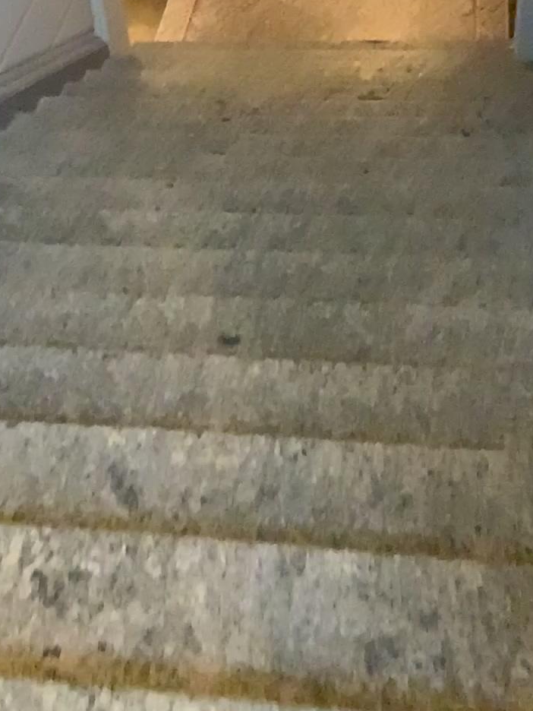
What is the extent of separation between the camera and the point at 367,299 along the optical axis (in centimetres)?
305

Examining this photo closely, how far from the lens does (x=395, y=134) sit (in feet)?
15.0

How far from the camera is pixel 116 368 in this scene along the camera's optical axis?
2.69 metres

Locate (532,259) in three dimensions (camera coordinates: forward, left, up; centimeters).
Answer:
(332, -72, 26)

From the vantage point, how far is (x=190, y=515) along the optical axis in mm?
2124

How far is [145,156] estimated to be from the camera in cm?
438

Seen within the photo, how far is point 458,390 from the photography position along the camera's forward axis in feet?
8.48

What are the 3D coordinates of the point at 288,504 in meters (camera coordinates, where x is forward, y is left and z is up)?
(2.15, -0.04, -0.26)

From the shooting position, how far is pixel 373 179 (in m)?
4.01

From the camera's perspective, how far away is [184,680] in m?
1.74

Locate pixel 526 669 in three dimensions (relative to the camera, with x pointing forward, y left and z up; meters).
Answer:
(1.75, -0.36, -0.43)

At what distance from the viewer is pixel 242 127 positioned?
15.6 feet
